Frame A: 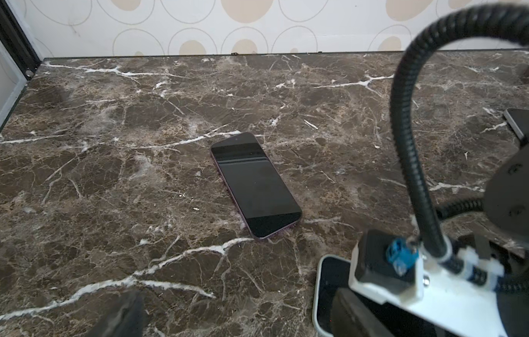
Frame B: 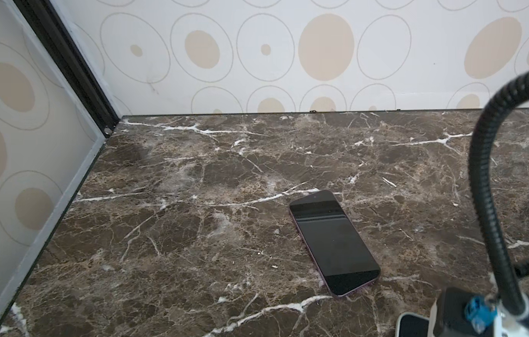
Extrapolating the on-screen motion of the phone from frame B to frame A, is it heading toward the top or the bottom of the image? the top
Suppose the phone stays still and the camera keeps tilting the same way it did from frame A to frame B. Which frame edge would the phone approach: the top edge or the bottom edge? the bottom edge
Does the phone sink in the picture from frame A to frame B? yes
